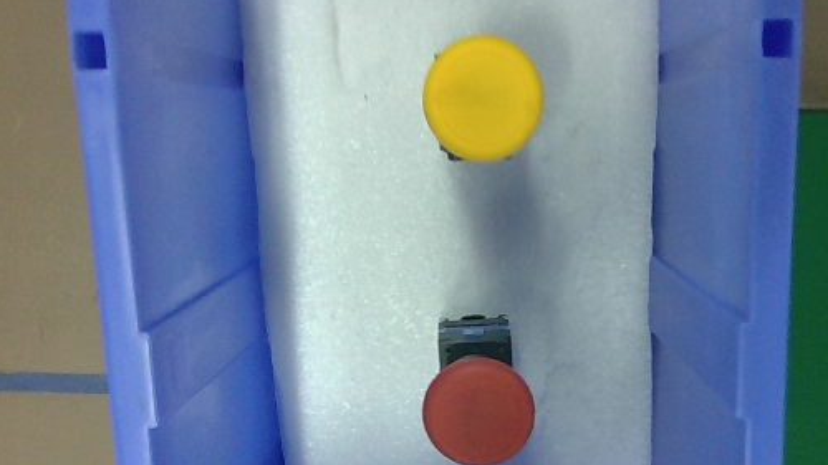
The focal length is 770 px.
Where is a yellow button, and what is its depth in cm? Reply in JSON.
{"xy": [482, 91], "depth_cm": 24.3}
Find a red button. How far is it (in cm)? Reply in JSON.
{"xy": [479, 409], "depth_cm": 25.9}
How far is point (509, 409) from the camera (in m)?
0.258
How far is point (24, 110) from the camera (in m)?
0.347
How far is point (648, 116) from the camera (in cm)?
31.7
